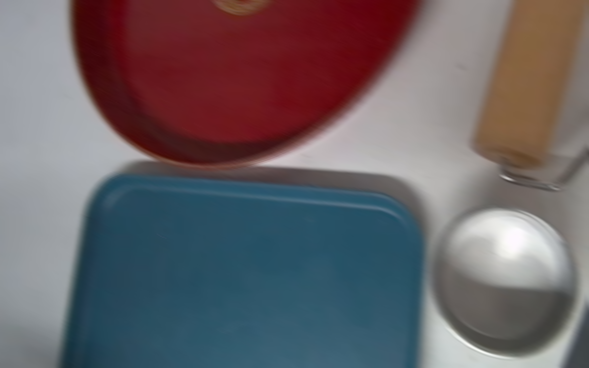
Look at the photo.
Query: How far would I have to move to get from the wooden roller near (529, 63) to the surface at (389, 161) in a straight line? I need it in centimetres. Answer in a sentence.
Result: I get 9.7 cm.
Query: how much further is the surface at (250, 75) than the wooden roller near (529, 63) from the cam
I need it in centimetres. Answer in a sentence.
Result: The surface at (250, 75) sits 12.3 cm further back.
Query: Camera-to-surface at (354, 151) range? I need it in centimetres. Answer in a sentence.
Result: The surface at (354, 151) sits about 25.7 cm away.
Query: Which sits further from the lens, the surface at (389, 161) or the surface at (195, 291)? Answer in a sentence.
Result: The farther one is the surface at (195, 291).
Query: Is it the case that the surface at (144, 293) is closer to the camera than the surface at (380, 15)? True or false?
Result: false
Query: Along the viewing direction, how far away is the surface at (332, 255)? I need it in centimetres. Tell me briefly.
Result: Around 24.7 cm.
